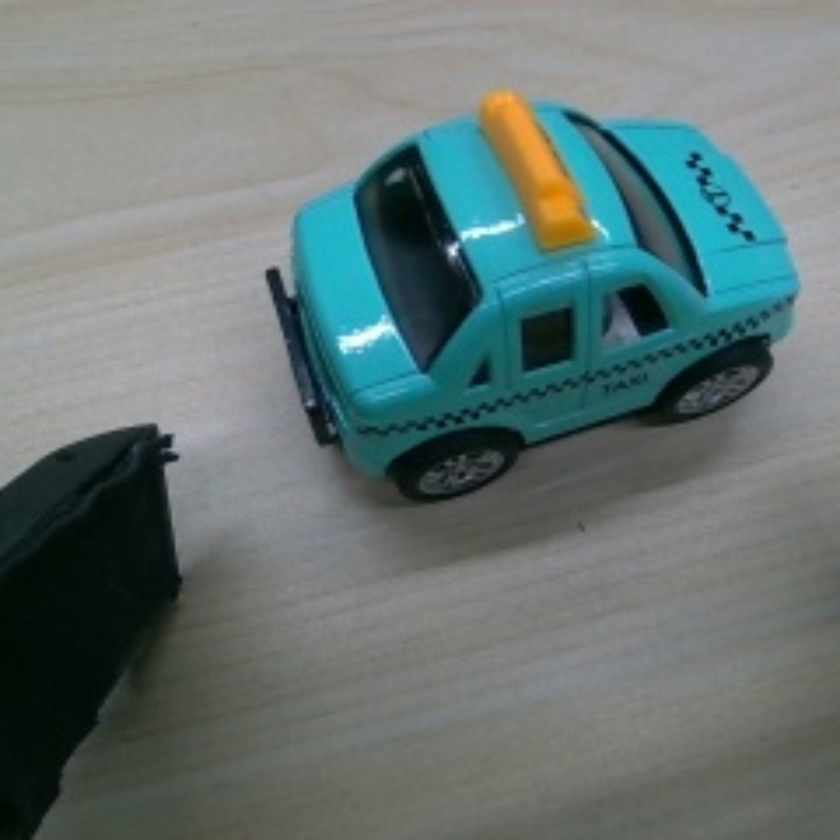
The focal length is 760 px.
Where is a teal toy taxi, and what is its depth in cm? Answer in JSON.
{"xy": [547, 281], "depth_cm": 8.1}
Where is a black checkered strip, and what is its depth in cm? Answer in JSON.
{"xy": [456, 418], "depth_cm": 9.1}
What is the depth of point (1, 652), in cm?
5.9
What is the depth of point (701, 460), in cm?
10.7
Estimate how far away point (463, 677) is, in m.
0.094
